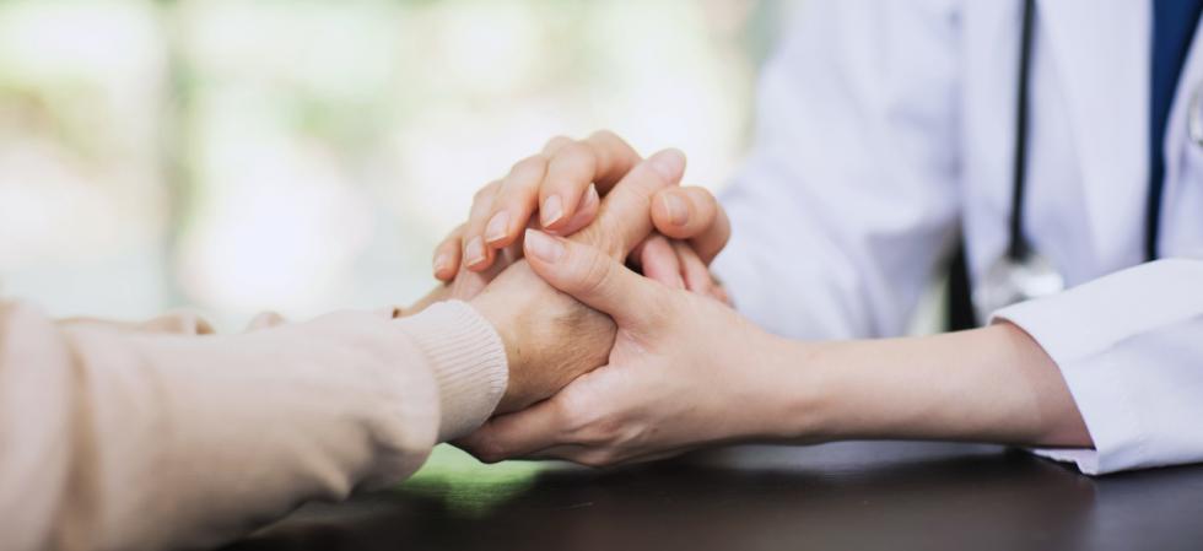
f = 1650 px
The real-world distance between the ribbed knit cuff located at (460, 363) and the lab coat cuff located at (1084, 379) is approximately 0.382 m.
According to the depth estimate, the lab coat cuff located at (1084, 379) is 1.007 m from the camera.
